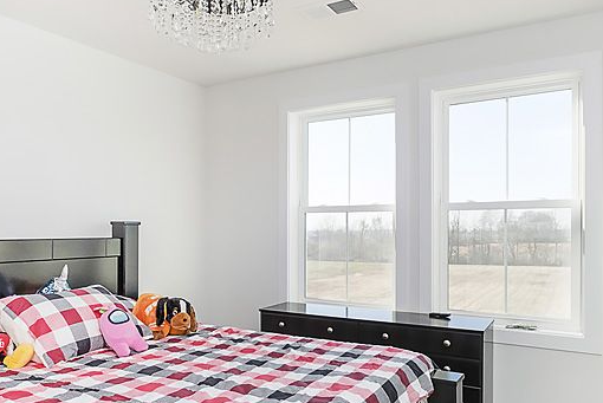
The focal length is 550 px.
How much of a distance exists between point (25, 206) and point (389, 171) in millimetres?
2307

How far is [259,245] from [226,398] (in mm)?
2434

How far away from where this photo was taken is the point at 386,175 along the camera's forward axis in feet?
12.7

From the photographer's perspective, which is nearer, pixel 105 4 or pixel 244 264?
pixel 105 4

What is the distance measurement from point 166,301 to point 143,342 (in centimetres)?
33

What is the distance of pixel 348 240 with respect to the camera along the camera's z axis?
4011 mm

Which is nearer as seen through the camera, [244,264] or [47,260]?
[47,260]

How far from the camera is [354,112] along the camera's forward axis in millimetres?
4030

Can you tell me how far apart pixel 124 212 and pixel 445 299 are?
87.9 inches

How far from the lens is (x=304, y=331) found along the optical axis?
11.1 ft

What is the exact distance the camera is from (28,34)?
3.23 meters

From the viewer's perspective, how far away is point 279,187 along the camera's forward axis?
4.17m

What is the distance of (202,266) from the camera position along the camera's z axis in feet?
14.7

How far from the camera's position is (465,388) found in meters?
2.89

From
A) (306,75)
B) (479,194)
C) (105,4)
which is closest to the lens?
(105,4)

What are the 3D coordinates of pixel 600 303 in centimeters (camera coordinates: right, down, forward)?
(164, 56, 300)

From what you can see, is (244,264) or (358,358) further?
(244,264)

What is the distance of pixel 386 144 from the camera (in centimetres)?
387

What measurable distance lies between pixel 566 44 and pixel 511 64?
30 centimetres

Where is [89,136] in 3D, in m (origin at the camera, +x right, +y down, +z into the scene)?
(-1.36, -0.41, 3.56)

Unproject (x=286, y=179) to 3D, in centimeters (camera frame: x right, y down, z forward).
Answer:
(-11, -16, 416)

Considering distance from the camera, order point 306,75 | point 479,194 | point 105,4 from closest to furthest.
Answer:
point 105,4 < point 479,194 < point 306,75

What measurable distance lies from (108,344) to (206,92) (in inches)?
99.1
